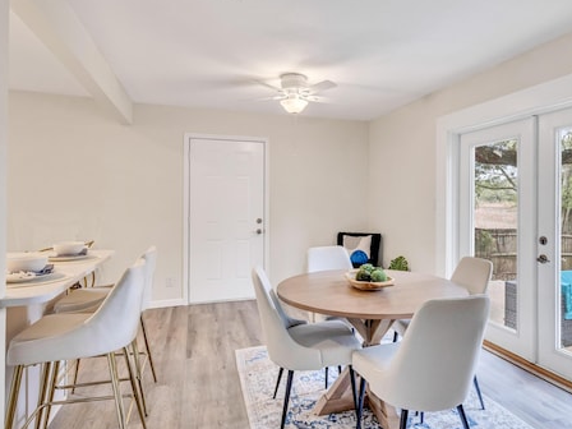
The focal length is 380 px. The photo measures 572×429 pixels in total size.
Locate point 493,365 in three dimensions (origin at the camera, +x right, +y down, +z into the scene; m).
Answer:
(1.56, 1.14, 2.69)

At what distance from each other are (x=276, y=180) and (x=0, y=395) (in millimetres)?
3567

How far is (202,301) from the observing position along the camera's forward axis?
183 inches

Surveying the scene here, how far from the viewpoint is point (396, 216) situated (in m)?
4.36

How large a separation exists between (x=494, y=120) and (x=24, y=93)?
453cm

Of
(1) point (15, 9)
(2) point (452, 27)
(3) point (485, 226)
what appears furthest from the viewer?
(3) point (485, 226)

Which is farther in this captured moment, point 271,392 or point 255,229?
point 255,229

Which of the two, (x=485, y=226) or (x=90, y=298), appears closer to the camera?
(x=90, y=298)

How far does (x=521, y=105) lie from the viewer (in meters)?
2.55

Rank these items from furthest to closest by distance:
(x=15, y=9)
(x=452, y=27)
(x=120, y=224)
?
(x=120, y=224) > (x=452, y=27) > (x=15, y=9)

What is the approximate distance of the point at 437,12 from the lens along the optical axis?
2.06 meters

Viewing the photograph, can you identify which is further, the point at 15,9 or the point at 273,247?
the point at 273,247

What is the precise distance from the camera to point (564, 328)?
2.41 metres

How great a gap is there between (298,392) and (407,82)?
8.88ft

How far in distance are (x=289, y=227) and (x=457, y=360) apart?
11.6 feet

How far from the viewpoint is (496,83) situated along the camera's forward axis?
9.18 feet

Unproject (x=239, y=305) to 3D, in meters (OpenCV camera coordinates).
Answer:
(-0.52, 1.07, 4.54)

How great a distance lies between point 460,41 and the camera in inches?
95.4

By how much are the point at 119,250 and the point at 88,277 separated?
30.4 inches

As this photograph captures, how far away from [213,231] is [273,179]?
0.97m

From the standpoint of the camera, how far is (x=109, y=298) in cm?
178

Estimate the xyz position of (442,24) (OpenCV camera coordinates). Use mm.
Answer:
(978, -1184, 2209)

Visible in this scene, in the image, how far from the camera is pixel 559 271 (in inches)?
95.6
